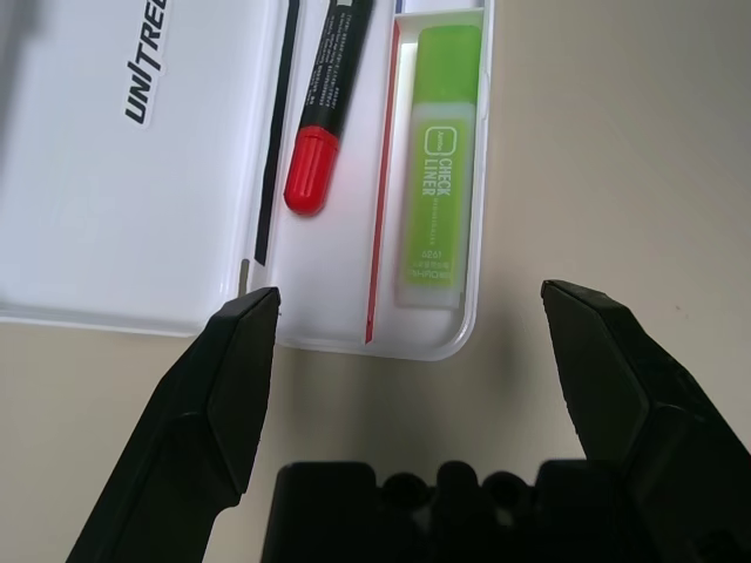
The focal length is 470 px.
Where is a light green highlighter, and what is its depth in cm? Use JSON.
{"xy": [440, 176], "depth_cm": 16.9}
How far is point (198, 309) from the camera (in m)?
0.169
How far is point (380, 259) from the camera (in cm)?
17.9
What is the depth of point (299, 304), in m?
0.180
